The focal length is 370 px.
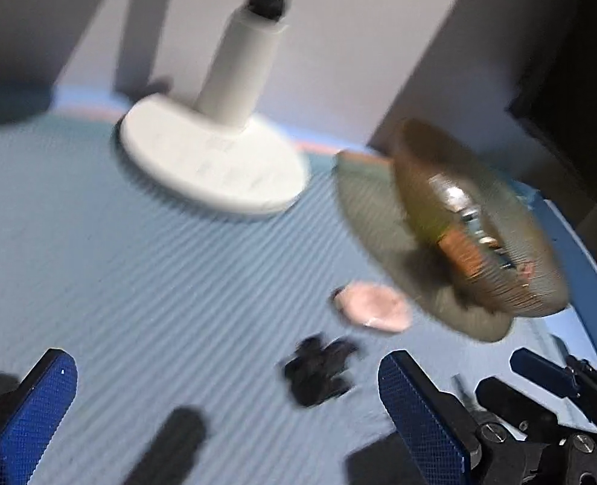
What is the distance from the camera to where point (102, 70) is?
0.29 m

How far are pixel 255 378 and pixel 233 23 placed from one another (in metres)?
0.25

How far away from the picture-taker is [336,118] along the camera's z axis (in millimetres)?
437

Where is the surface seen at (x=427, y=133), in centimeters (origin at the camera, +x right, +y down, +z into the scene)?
(16.5, -13.3, 43.2)

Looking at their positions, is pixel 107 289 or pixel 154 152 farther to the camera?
pixel 154 152

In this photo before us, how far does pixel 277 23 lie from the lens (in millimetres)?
257

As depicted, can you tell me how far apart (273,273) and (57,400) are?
6.45 inches

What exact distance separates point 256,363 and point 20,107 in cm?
26.9

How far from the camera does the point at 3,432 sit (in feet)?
0.18

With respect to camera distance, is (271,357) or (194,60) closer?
(271,357)

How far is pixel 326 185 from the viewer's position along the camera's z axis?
34.0cm

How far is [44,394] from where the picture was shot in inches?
2.92

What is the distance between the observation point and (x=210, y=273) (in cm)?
21.0

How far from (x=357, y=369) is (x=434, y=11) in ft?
1.30

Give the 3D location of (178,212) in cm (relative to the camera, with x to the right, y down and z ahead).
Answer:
(-7.7, -1.9, 23.1)

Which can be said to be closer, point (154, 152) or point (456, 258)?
point (154, 152)

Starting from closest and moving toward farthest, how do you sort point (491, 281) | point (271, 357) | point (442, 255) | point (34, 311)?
1. point (34, 311)
2. point (271, 357)
3. point (491, 281)
4. point (442, 255)

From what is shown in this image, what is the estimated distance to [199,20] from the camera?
29.2 cm

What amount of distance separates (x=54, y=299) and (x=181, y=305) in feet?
0.22

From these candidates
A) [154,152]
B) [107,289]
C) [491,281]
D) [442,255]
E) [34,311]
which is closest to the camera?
[34,311]

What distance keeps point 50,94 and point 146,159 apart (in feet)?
0.51

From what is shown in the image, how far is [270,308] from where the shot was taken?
21.4 centimetres

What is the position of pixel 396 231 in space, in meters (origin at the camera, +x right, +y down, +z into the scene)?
(0.094, -0.010, 0.347)
